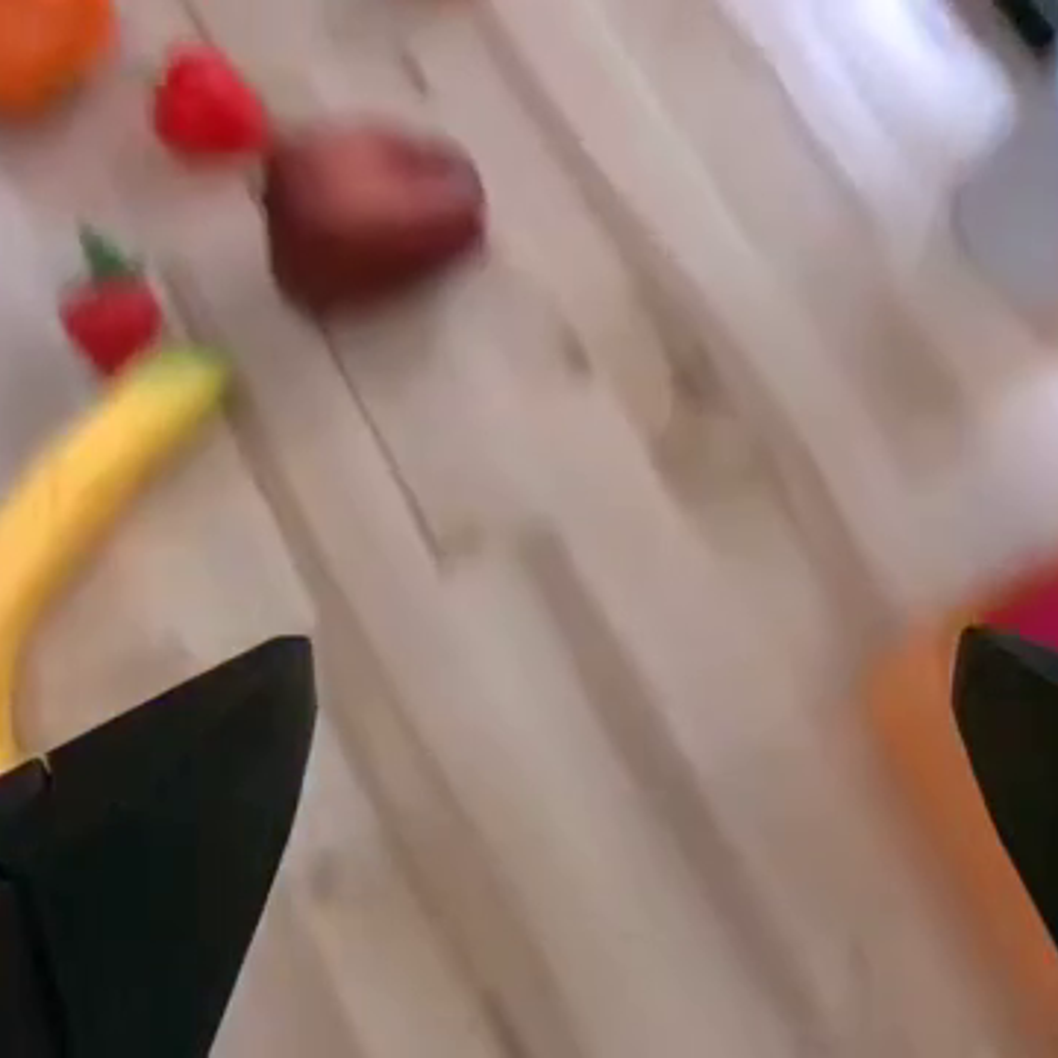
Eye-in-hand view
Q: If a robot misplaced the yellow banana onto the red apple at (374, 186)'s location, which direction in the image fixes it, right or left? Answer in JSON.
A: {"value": "left"}
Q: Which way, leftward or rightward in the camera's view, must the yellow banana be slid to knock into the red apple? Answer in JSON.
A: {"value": "rightward"}
